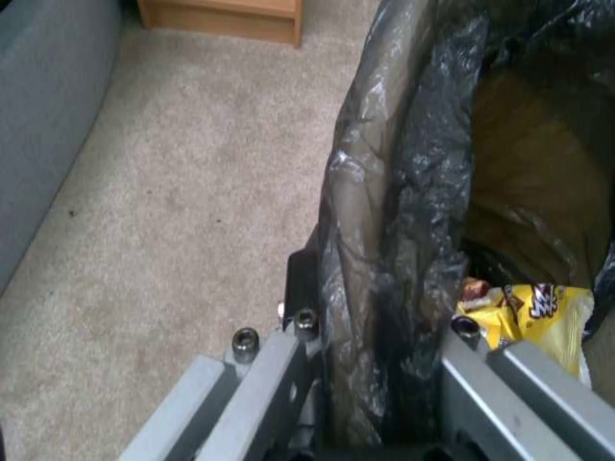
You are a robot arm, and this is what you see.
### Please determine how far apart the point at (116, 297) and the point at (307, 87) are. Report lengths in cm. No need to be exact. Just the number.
55

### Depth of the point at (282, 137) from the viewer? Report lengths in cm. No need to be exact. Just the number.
70

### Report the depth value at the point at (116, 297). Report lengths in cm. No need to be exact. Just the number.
50

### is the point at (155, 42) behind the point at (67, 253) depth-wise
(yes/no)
Yes

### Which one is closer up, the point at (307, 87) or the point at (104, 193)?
point at (104, 193)

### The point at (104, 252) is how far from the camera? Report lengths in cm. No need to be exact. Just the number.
54

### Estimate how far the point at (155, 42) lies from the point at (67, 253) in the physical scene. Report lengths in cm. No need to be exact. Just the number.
50

